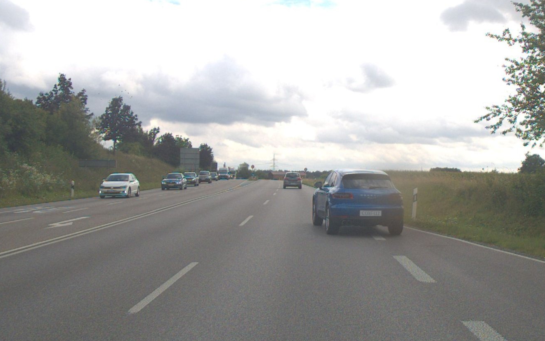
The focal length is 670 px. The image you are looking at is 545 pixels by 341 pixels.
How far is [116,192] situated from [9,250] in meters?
27.6

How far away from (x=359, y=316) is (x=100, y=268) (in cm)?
539

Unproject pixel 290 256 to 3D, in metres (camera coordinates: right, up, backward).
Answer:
(0.32, -1.48, -12.08)

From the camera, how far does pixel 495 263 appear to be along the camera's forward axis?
11196 mm

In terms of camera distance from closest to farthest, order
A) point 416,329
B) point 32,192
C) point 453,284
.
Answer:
point 416,329
point 453,284
point 32,192

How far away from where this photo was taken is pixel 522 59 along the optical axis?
850 inches

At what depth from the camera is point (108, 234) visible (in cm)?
1691

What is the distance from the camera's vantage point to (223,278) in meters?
9.72

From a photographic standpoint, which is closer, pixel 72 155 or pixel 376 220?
pixel 376 220

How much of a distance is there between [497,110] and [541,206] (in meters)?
4.65

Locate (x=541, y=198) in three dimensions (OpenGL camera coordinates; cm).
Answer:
(813, -82, -1955)

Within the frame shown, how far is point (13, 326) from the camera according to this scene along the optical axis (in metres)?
6.90

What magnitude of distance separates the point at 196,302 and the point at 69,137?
55.3 metres

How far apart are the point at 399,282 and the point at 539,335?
3.19 meters

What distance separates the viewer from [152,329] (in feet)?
21.9

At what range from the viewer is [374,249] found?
13280 mm

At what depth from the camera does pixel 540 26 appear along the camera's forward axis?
21806 mm

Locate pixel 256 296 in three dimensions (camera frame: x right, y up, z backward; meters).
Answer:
(-0.19, -1.47, -8.20)

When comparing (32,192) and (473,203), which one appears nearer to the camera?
(473,203)

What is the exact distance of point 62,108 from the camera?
196 ft

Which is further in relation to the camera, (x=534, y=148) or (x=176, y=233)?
(x=534, y=148)

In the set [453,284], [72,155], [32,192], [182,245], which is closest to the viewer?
[453,284]

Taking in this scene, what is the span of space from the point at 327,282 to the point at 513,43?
51.6 feet
